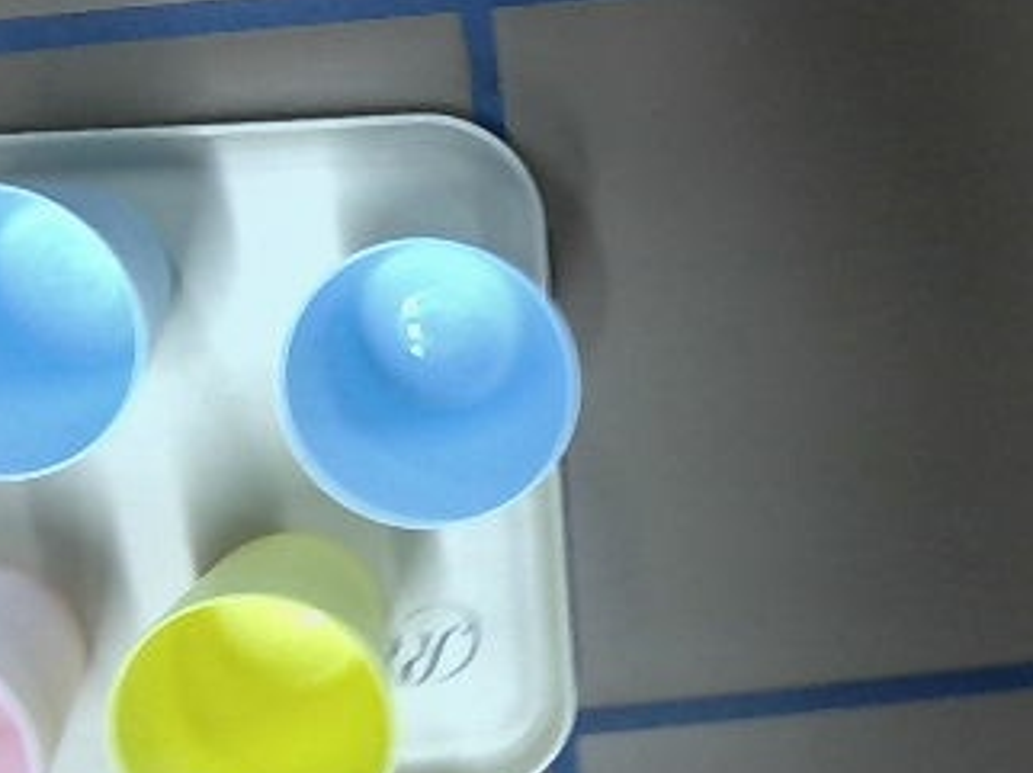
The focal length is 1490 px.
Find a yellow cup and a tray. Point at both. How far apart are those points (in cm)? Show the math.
Yellow cup: at (251, 720), depth ≈ 43.9 cm
Tray: at (261, 206), depth ≈ 44.9 cm
Gap across the image ≈ 15.2 cm
Depth gap = 44.9 - 43.9 = 1.0 cm
Distance = sqrt(gap across the image^2 + depth gap^2) = sqrt(15.2^2 + 1.0^2) = 15.2 cm
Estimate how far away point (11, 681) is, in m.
0.385
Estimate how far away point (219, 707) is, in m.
0.436
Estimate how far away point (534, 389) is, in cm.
41.2
